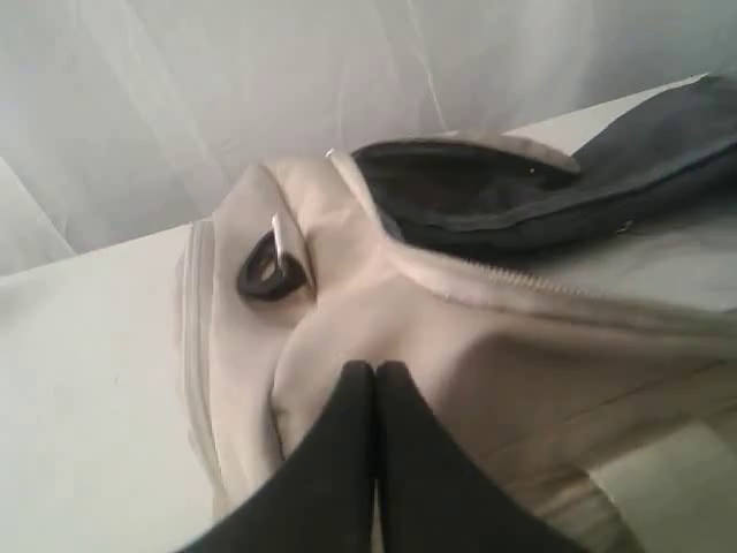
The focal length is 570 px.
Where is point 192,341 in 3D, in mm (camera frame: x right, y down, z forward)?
(-58, 30, 191)

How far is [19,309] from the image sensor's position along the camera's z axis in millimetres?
621

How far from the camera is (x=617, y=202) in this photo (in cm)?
34.4

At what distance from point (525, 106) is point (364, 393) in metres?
0.711

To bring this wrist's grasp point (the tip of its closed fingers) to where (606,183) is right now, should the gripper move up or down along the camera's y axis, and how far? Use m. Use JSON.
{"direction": "up", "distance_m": 0.074}

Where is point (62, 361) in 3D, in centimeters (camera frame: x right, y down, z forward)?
(-27.5, 10.0, 51.9)

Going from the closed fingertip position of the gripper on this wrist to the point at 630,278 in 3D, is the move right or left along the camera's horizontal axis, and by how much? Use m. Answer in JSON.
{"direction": "right", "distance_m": 0.151}

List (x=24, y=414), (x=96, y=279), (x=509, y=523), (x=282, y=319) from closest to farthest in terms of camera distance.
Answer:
(x=509, y=523) → (x=282, y=319) → (x=24, y=414) → (x=96, y=279)

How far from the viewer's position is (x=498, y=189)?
363 millimetres

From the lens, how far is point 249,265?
235mm

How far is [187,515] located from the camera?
0.349 m

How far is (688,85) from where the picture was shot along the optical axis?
442mm

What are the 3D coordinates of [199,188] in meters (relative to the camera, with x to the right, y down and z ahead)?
(-0.228, -0.086, 0.778)

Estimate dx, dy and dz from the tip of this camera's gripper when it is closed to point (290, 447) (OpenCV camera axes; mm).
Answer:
(-20, 17, 21)

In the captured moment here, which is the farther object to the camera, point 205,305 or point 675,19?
point 675,19

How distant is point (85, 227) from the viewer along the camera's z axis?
800 mm

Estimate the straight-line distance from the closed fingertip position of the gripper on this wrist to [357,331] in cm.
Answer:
3.7

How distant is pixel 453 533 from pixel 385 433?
0.027 m

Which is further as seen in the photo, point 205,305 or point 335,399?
point 205,305

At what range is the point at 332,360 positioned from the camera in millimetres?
150

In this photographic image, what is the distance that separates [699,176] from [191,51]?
0.567 metres

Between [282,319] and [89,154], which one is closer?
[282,319]

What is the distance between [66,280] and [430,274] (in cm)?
61.2

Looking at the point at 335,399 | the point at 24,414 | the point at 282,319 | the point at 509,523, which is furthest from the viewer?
the point at 24,414

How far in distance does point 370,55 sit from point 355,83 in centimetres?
3.8

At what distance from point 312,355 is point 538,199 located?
0.237 m

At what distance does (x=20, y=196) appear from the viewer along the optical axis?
2.527 ft
